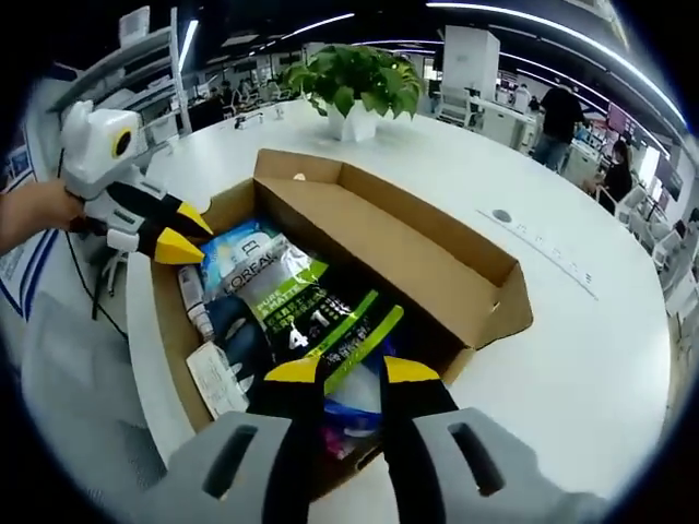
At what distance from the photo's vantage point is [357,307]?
0.158 m

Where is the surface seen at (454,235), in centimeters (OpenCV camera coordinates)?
(12.5, -2.7, 25.4)

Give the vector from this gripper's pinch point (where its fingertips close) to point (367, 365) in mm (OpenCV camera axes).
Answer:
(1, 19, 20)

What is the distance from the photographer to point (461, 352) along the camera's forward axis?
113 millimetres

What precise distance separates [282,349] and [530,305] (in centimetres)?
16.5

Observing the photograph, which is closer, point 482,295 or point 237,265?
point 482,295

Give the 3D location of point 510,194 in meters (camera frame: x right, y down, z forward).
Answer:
(0.354, -0.140, 0.405)

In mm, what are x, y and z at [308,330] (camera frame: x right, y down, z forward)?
(-29, 50, 154)

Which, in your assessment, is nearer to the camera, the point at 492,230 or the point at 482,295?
the point at 482,295

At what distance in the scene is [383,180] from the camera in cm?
31.1

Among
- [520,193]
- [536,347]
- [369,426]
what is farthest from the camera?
[520,193]

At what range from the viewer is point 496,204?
37.3cm

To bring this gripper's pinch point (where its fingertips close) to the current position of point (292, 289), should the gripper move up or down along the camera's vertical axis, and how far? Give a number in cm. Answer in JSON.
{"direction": "up", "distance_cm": 3.0}

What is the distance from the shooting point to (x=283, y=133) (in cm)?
70.3

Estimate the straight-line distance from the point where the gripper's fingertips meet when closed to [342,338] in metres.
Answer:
0.024

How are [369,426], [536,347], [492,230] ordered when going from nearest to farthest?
[369,426] → [536,347] → [492,230]

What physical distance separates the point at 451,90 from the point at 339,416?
11.522 feet

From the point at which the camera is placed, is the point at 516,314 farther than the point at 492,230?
No

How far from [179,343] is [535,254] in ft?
1.515

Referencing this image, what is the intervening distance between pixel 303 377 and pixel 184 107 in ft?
7.331

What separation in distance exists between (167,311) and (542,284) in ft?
1.446

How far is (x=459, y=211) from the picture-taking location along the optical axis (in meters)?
0.354

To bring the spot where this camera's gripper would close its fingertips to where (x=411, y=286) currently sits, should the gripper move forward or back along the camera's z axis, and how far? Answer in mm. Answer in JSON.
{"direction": "forward", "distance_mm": 25}

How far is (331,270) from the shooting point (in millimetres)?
189

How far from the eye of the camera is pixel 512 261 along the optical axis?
0.685 ft

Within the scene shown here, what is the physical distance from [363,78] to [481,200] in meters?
0.389

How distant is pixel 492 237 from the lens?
308mm
